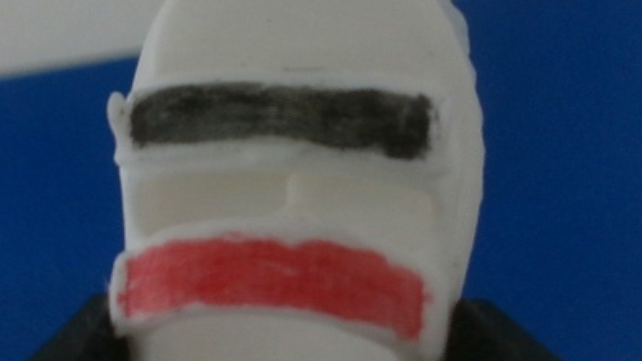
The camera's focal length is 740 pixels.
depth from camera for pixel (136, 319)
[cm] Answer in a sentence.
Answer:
That's 9.7 centimetres.
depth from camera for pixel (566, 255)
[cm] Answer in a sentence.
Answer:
That's 19.0 centimetres.
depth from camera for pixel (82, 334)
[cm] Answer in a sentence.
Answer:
That's 9.7 centimetres.
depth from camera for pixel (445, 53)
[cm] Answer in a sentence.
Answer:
That's 17.8 centimetres.
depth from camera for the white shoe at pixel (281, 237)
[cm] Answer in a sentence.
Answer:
That's 9.4 centimetres.
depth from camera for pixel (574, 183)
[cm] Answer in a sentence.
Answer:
That's 18.7 centimetres.
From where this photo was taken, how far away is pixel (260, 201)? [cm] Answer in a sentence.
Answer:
That's 9.8 centimetres.
